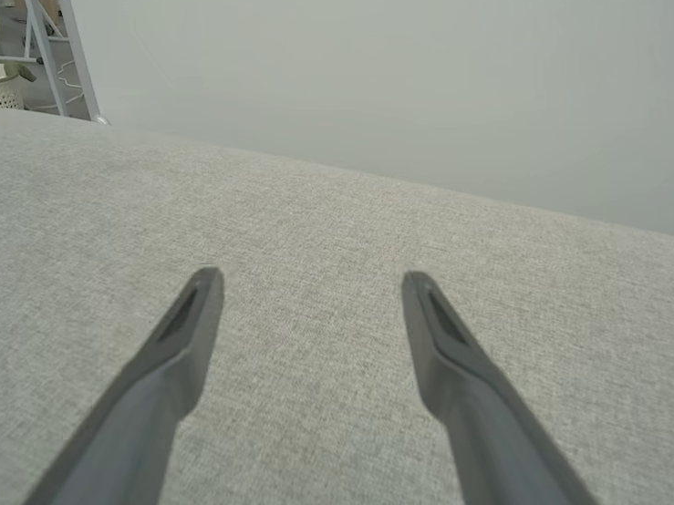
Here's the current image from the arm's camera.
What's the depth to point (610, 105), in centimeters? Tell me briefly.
The estimated depth of point (610, 105) from the camera is 41.1 cm.
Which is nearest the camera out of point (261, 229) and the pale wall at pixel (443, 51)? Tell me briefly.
Of point (261, 229) and the pale wall at pixel (443, 51), nearest the camera position is point (261, 229).
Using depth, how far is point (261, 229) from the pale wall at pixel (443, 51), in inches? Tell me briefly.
distance from point (261, 229) to the pale wall at pixel (443, 51) is roughly 12.4 in
